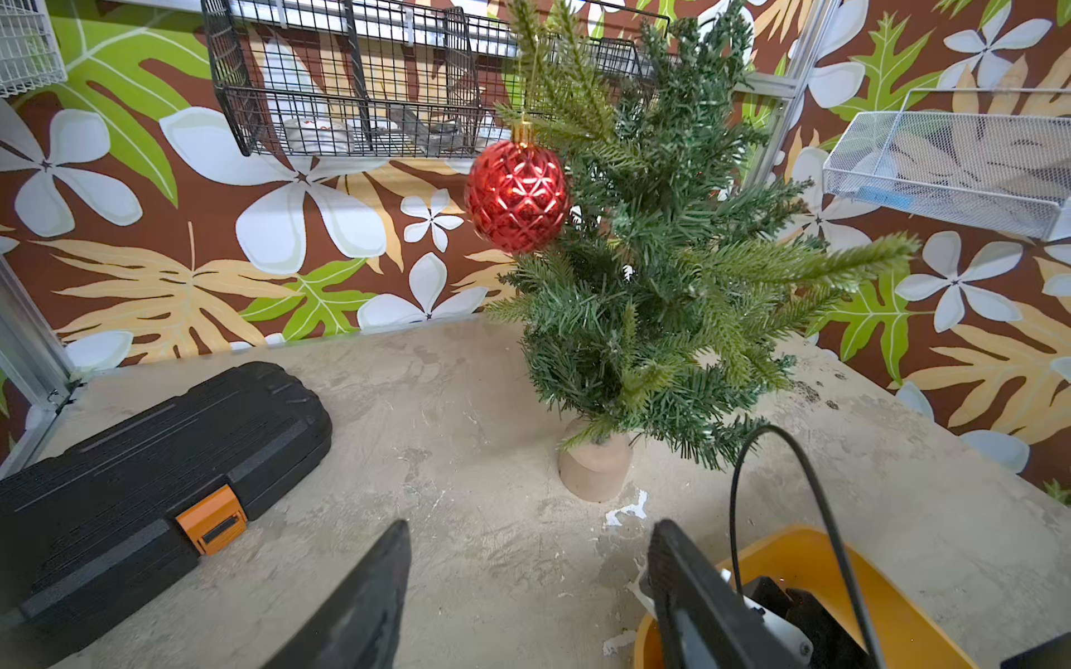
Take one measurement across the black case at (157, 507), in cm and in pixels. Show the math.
Real size ~ 14.4 cm
Edges: (117, 425), (188, 570)
Apparent size = sqrt((188 - 117)**2 + (570 - 425)**2) = 161 px
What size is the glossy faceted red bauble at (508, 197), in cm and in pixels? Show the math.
Real size ~ 5.4 cm
Edges: (466, 197), (568, 197)
Apparent size = 568 - 466 = 102 px
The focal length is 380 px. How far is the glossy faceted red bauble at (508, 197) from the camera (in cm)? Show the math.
Distance = focal length * real size / apparent size = 380 * 5.4 / 102 = 20.1 cm
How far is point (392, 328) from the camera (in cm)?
64.4
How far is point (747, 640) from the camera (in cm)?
6.1
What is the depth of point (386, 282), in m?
0.615
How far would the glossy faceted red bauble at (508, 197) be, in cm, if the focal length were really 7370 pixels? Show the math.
Distance = focal length * real size / apparent size = 7370 * 5.4 / 102 = 390.2 cm
